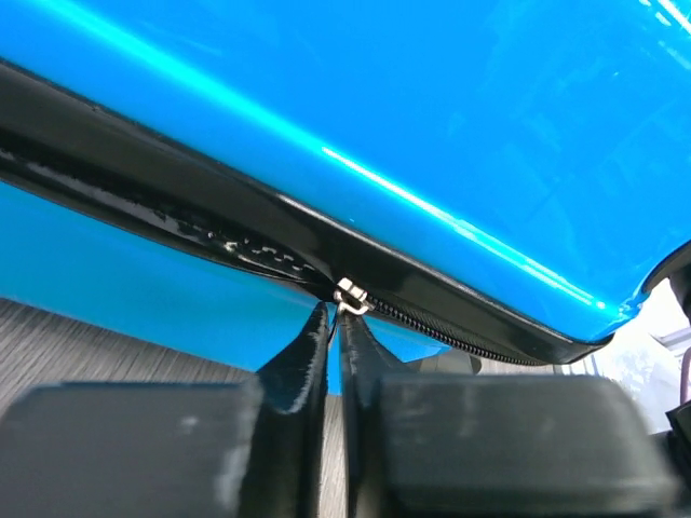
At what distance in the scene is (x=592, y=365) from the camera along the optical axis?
1.627 feet

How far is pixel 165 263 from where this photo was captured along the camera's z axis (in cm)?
14.4

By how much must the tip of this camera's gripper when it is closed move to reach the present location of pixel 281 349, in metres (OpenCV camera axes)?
(-0.025, 0.020, 0.038)

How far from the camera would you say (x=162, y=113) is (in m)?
0.096

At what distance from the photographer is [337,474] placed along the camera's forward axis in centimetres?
24.2

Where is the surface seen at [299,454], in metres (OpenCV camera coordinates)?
(-0.006, 0.024, 0.052)

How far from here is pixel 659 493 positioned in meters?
0.029

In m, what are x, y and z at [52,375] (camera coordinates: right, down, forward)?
(-0.134, 0.052, 0.190)

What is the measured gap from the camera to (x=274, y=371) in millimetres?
87

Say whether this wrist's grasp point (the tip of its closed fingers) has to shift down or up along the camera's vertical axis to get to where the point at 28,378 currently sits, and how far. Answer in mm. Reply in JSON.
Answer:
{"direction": "down", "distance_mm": 33}

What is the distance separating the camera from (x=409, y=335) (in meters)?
0.166

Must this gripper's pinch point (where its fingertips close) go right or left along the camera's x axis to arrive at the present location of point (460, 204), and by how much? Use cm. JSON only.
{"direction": "right", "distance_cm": 3.4}

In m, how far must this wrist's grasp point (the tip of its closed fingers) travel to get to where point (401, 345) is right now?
0.038

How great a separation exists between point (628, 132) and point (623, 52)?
0.77 inches

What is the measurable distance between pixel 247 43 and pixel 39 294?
0.460 feet

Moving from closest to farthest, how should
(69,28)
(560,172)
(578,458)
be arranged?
(578,458) → (69,28) → (560,172)

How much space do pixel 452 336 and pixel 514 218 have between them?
0.154 ft

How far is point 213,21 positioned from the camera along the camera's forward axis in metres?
0.086

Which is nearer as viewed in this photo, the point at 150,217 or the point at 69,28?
the point at 69,28

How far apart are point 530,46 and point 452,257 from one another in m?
0.056

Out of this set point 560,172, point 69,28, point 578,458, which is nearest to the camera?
point 578,458

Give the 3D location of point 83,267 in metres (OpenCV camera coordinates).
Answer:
(-0.093, 0.002, 0.149)

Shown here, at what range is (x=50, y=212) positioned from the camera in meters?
0.127

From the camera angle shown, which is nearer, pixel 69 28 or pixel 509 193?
pixel 69 28

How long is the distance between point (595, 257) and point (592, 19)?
6.6cm

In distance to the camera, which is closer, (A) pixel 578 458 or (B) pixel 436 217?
(A) pixel 578 458

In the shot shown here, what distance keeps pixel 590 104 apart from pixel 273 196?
0.078 meters
